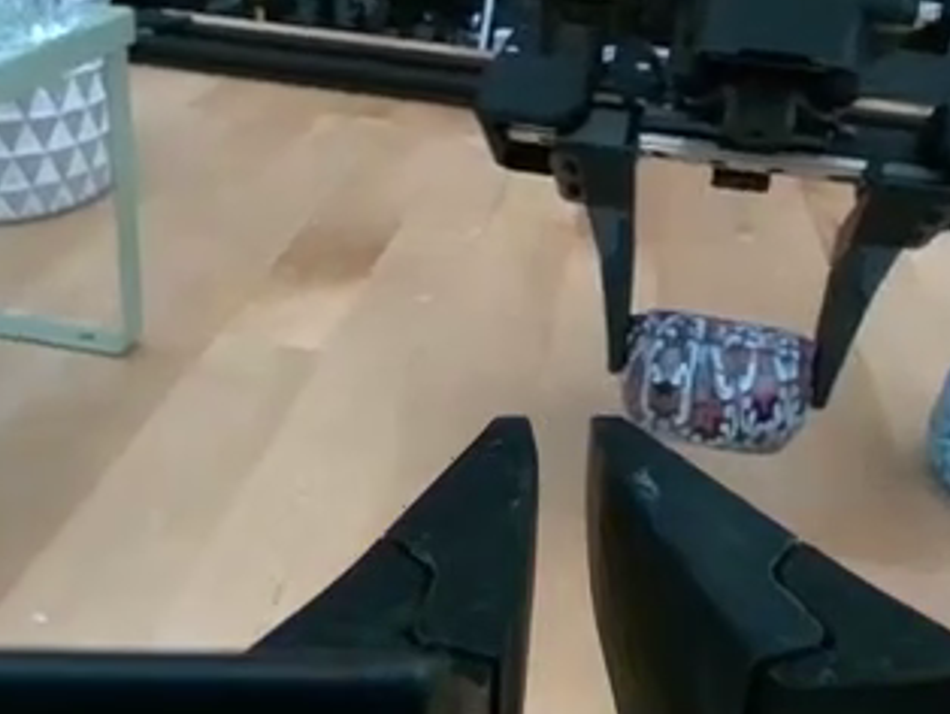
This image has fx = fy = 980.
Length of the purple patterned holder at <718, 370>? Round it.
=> 6 centimeters.
